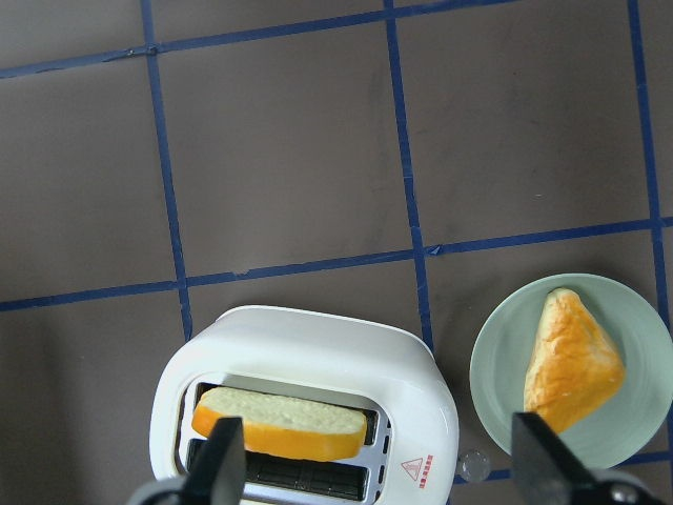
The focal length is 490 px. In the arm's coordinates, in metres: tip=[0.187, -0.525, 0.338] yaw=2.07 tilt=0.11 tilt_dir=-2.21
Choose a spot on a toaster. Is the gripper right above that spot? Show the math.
Toaster: pixel (374, 368)
Where the gripper would land: (367, 309)
Gap right in the picture: about 0.004 m
Gap up in the picture: about -0.024 m
Picture right, in the arm's axes = (cos(yaw), sin(yaw)) = (cos(2.07), sin(2.07)) = (-0.479, 0.878)
Picture up, in the arm's axes = (-sin(yaw), cos(yaw)) = (-0.878, -0.479)
Move = gap right * picture right + gap up * picture up = 0.004 * (-0.479, 0.878) + (-0.024) * (-0.878, -0.479) = (0.019, 0.015) m
Goal = tip + move = (0.187, -0.525) + (0.019, 0.015) = (0.206, -0.510) m
Length of the move = sqrt(0.019^2 + 0.015^2) = 0.024 m
Lined up (within 0.02 m)? 0.024 >= 0.02, so no
